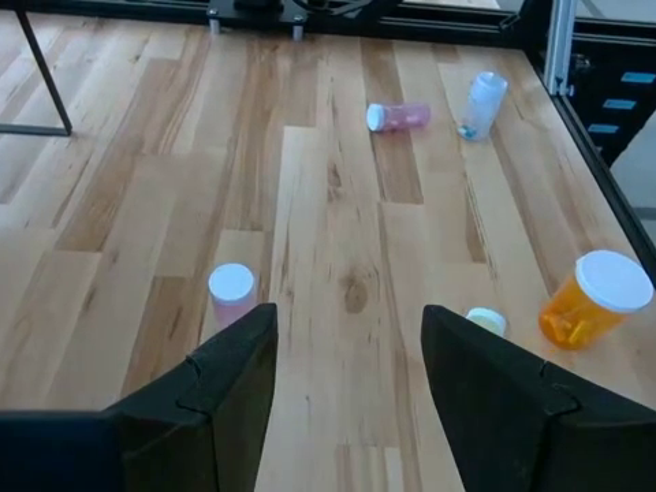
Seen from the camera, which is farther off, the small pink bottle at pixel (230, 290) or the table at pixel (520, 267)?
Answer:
The table, by depth.
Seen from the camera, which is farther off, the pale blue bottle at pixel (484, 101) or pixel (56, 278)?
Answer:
The pale blue bottle at pixel (484, 101), by depth.
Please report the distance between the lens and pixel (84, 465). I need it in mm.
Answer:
Close to 34 mm.
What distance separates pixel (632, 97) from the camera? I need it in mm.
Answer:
Roughly 646 mm.
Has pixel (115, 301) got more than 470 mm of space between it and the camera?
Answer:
no
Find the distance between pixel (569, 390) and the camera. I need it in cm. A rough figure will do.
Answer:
The depth is 7 cm.
